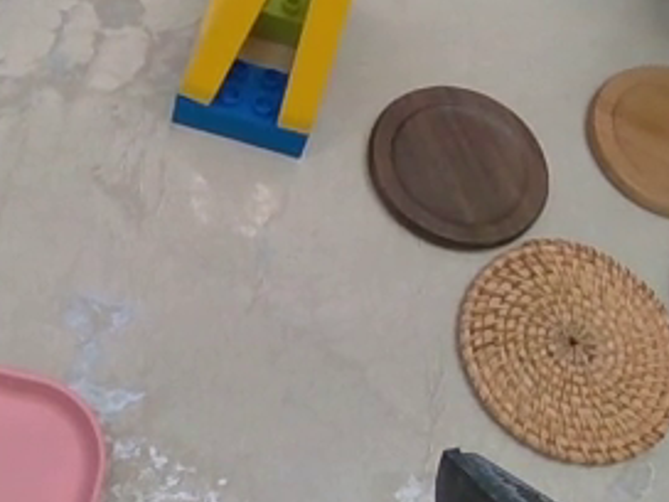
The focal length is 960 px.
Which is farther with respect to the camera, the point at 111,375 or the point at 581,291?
the point at 581,291

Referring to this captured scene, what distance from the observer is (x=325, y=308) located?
431mm

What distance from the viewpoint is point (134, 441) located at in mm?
381

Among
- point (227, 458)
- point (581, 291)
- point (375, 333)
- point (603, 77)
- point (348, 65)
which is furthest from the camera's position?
point (603, 77)

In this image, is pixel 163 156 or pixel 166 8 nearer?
pixel 163 156

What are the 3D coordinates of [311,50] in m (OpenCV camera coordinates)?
(-0.011, -0.084, 0.414)

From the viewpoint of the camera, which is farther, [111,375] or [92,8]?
[92,8]

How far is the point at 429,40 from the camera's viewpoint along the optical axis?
1.698 feet

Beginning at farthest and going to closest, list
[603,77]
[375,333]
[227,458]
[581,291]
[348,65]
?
[603,77] → [348,65] → [581,291] → [375,333] → [227,458]

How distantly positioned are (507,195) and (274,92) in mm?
123

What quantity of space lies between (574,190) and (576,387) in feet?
0.35

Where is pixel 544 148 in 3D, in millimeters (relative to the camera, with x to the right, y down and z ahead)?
(104, -51, 503)

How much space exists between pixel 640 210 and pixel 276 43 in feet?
0.65

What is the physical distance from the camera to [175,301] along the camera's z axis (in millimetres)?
415

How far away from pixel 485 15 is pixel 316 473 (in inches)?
10.73

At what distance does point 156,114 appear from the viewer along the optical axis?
456mm

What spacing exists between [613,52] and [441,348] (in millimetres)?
210

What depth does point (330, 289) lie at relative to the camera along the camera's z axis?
43.6 cm

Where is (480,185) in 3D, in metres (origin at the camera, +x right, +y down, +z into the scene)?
(0.069, -0.031, 0.475)

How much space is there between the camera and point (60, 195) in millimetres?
424

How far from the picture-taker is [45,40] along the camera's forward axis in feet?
1.51

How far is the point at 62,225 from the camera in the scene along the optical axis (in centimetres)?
41.8

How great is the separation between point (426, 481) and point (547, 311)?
0.10m
